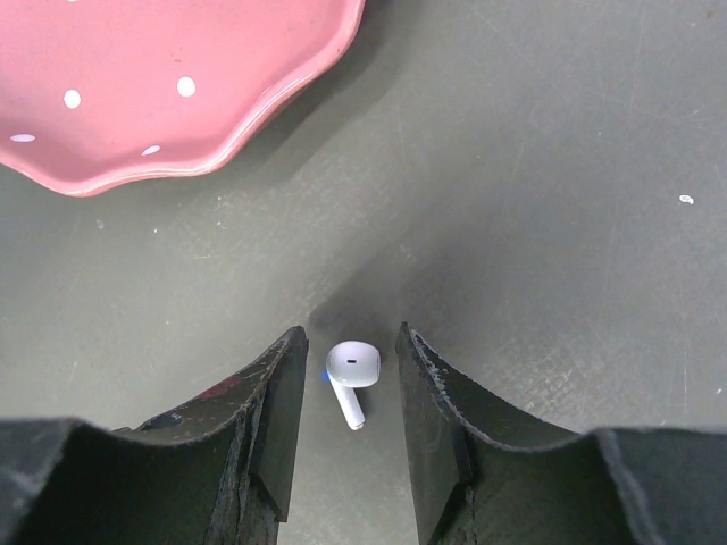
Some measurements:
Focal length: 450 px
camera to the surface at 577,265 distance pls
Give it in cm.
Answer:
~14.0 cm
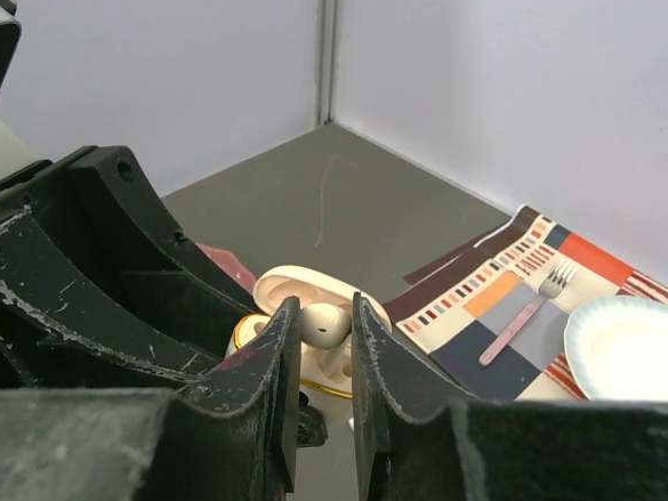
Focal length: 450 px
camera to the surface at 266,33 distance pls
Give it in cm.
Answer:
~72.2 cm
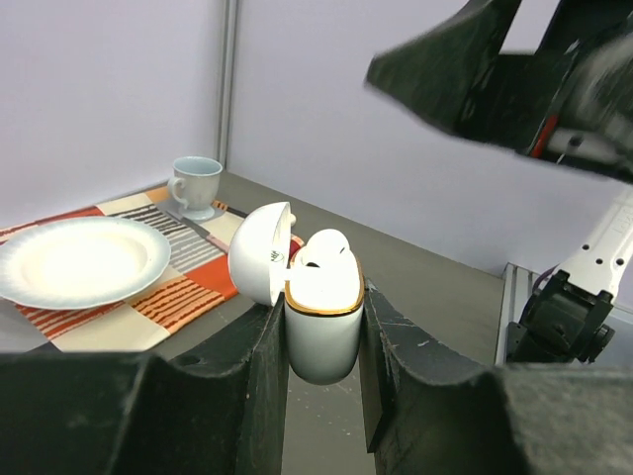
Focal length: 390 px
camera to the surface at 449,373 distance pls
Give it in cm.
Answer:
~6.7 cm
